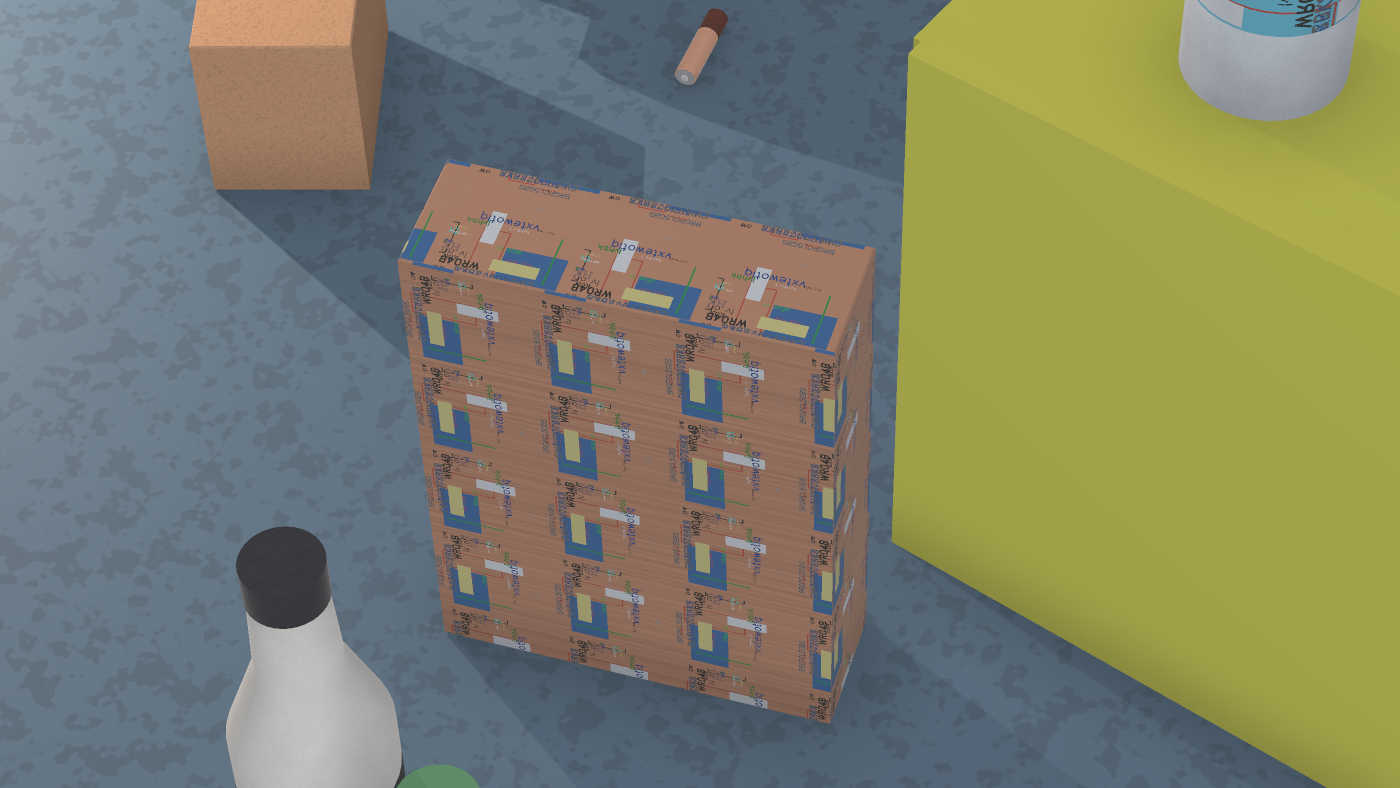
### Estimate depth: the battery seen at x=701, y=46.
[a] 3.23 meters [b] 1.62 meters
[b]

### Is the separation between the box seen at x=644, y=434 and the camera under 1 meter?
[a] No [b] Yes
[a]

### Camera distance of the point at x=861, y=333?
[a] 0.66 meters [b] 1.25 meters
[b]

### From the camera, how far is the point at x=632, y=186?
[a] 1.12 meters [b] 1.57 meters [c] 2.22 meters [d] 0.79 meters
[b]

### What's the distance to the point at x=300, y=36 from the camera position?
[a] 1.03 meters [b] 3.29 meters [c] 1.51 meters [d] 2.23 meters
[c]

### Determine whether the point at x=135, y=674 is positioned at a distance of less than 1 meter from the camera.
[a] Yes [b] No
[b]

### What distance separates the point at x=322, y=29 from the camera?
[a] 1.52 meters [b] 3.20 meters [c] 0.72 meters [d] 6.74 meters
[a]

